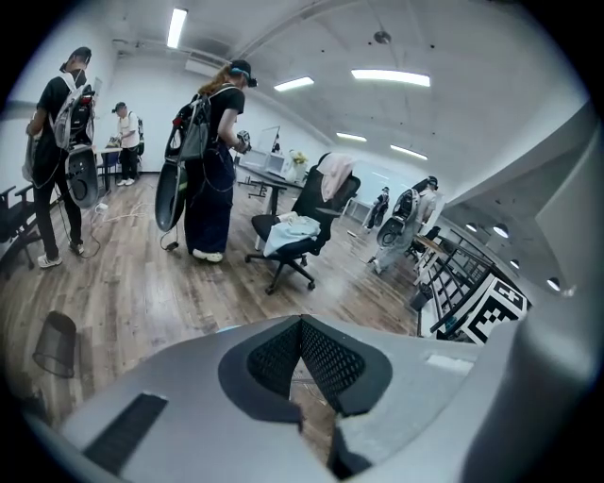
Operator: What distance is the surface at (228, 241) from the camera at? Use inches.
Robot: 57.5
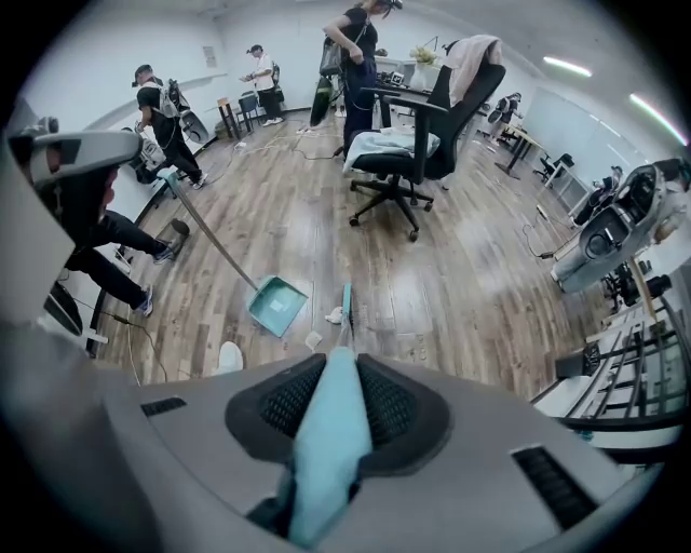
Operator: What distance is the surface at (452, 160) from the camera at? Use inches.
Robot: 24.7
